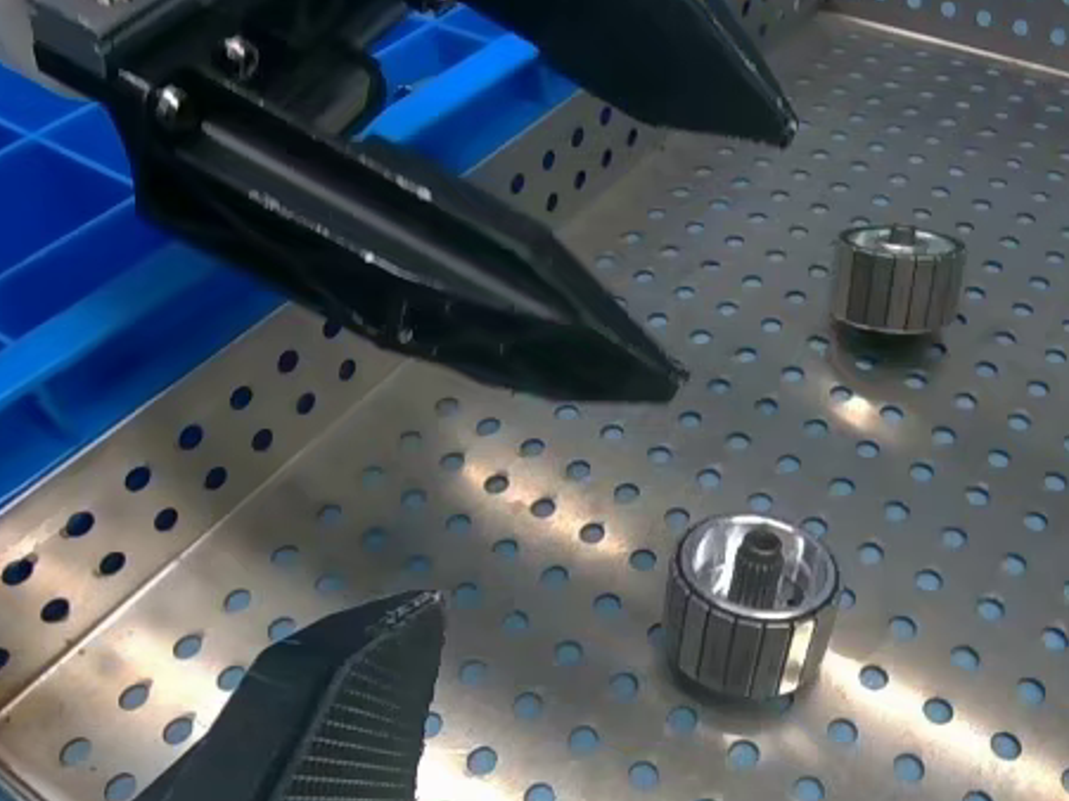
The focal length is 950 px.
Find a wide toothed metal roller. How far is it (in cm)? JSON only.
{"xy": [899, 276], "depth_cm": 27.6}
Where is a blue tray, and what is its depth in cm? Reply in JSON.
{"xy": [110, 306], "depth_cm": 21.2}
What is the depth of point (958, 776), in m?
0.213
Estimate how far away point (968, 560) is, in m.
0.251
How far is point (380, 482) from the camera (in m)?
0.265
